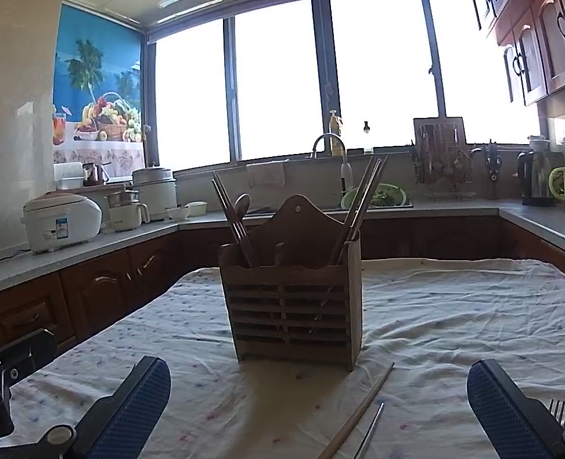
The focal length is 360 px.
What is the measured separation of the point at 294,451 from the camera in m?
0.243

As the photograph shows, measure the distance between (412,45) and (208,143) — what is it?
4.916 ft

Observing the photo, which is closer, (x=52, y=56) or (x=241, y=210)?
(x=241, y=210)

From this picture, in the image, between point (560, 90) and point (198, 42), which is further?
point (198, 42)

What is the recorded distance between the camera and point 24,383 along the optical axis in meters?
0.349

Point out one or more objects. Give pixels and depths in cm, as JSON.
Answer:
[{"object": "brown wooden utensil holder", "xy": [296, 304], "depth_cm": 37.3}, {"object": "wooden chopstick", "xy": [330, 447], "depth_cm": 24.0}]

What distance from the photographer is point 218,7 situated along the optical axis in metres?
2.206

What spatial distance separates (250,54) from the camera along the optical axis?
7.366 feet

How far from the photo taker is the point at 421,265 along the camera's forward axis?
65.3 centimetres

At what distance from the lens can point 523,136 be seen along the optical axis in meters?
1.714

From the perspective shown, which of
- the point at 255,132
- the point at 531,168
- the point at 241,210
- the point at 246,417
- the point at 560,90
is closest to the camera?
the point at 246,417

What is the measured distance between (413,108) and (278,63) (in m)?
0.923

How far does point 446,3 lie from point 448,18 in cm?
11.7

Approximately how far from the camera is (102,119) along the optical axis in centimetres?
204.2

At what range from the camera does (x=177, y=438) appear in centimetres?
26.6

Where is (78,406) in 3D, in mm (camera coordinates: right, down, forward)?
(-231, 187, 312)

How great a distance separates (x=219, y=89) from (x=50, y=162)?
1.250 m

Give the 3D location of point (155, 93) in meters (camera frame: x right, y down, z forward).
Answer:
(-0.980, -1.040, 2.484)
